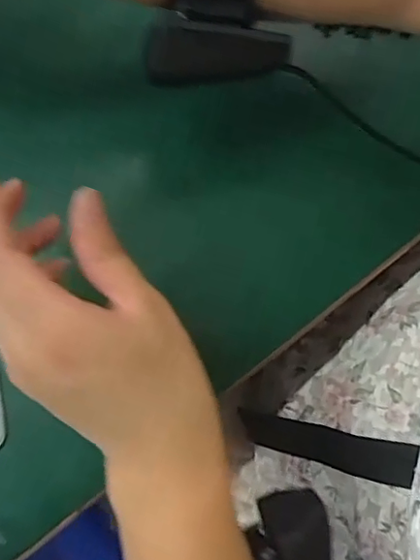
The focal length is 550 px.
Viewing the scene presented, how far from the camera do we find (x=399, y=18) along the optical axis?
0.27m

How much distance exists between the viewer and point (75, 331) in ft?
0.68

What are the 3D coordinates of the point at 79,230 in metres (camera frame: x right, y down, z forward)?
(-0.054, -0.021, 0.223)

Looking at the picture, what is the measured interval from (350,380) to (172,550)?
0.18m

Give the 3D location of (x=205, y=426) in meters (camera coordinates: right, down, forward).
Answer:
(-0.002, 0.057, 0.228)

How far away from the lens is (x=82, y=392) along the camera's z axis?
0.21 metres

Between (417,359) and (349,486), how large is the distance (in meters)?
0.09

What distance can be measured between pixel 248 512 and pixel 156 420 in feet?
0.80

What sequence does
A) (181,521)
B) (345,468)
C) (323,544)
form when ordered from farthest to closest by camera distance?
1. (345,468)
2. (323,544)
3. (181,521)

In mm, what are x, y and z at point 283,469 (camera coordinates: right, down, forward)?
(49, 125, 392)

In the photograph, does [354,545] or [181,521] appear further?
[354,545]

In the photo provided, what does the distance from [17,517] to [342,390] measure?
20.4 cm

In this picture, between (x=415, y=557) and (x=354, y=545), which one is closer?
(x=415, y=557)

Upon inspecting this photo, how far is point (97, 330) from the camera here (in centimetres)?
20.9

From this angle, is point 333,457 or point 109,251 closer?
point 109,251

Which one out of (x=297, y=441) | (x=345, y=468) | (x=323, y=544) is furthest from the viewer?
(x=297, y=441)

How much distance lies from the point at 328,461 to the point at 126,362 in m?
0.20

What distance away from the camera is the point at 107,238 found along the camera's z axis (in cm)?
22.7

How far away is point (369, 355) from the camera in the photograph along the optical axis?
1.196 ft

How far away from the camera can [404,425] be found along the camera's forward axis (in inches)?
12.97

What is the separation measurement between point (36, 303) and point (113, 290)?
0.03 meters

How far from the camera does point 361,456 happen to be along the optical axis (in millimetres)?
335

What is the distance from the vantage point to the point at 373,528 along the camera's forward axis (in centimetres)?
33.6
